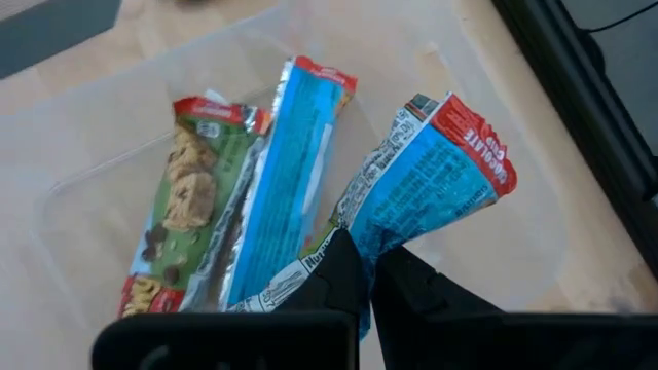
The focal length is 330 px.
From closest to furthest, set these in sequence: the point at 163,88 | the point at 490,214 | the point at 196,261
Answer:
1. the point at 196,261
2. the point at 163,88
3. the point at 490,214

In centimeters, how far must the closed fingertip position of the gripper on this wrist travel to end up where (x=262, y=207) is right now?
5.3

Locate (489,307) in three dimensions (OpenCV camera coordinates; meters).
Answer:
(0.029, 0.022, 0.061)

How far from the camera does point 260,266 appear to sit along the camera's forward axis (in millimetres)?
142

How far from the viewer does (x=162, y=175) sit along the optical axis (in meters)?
0.164

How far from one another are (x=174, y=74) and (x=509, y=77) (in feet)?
0.640

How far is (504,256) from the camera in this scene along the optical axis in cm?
19.2

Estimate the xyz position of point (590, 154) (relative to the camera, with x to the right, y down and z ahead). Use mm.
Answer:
(163, -21, 206)

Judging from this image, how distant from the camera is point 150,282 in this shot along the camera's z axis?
135mm

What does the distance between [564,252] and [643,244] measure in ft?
0.159

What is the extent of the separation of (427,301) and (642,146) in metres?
0.228

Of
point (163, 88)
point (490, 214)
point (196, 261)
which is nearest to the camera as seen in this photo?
point (196, 261)

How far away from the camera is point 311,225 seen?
0.150 m

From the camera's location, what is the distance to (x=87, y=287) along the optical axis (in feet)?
0.502

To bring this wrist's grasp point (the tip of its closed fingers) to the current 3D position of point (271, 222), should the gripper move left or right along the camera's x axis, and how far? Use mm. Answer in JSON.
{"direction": "left", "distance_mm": 35}

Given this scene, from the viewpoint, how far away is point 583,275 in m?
0.200

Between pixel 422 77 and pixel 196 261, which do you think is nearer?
pixel 196 261

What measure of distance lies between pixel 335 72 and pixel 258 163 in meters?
0.060

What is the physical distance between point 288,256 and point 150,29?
5.42 inches

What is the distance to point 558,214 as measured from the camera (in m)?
0.200

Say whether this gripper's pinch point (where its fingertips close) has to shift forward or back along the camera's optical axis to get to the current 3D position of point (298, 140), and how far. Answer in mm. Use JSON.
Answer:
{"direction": "forward", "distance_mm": 40}

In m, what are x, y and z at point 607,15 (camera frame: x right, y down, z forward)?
(0.184, -0.114, 0.219)

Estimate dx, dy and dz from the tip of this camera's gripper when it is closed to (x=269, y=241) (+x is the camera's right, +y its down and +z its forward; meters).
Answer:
(-0.036, 0.004, 0.034)

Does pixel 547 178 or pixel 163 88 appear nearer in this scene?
pixel 163 88

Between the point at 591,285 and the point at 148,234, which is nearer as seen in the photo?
the point at 148,234

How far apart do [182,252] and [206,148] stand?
0.152ft

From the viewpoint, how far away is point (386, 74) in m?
0.191
